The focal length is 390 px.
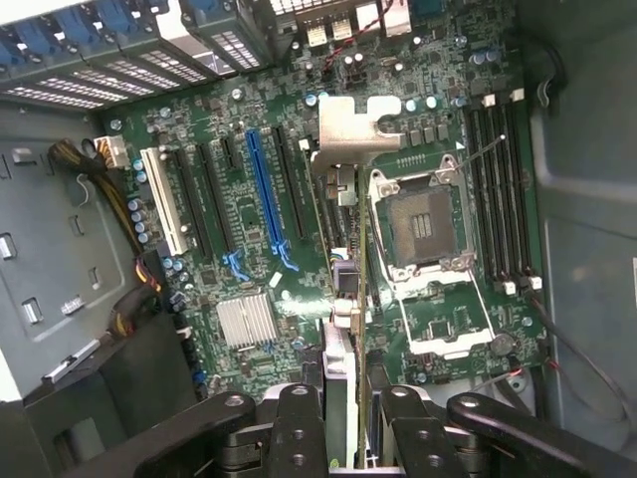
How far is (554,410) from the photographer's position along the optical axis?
1.143ft

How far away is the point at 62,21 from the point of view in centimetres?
17.9

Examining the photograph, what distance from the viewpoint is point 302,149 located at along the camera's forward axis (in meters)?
0.280

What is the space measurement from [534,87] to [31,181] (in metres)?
0.342

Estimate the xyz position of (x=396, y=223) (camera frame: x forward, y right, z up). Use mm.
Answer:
(313, 63, 16)

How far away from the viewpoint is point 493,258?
315mm

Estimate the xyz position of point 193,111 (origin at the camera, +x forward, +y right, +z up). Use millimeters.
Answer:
(303, -96, 103)

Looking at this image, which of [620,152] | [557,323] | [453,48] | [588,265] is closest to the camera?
[620,152]

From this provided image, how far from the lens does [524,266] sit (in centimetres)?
31.4

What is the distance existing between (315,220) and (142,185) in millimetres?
142

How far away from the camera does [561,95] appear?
25.4 centimetres

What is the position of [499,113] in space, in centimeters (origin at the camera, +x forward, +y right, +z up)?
(29.0, 13.5, 9.7)

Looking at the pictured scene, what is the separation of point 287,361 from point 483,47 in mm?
296

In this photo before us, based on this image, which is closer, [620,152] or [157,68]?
[620,152]

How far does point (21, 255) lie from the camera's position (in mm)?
219

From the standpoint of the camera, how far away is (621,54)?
19.5 centimetres

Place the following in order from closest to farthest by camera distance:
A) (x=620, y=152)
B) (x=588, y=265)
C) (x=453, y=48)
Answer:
(x=620, y=152) < (x=588, y=265) < (x=453, y=48)

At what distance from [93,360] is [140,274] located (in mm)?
78

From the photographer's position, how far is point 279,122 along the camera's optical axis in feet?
0.989

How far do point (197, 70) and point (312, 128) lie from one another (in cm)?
9.0

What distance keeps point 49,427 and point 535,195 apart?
1.175 feet

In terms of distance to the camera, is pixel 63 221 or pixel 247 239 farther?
pixel 247 239

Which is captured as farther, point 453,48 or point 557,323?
point 557,323
